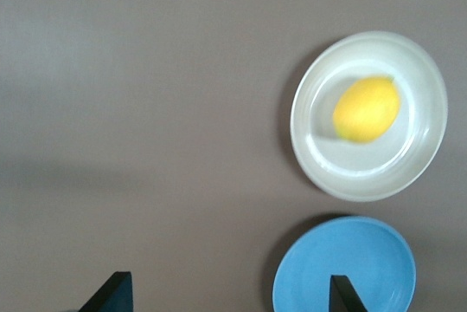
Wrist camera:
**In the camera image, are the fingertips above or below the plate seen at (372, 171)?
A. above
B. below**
B

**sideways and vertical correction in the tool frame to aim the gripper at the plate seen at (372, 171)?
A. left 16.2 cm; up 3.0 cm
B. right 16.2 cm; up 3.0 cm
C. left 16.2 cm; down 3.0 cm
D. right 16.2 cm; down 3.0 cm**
B

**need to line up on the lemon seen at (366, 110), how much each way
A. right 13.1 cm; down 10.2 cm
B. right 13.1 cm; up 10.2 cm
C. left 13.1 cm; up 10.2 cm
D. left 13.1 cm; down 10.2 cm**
B

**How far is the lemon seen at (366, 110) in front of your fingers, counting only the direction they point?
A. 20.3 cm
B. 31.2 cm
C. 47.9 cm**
A

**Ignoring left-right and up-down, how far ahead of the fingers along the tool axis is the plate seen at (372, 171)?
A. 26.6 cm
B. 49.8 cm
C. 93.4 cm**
A

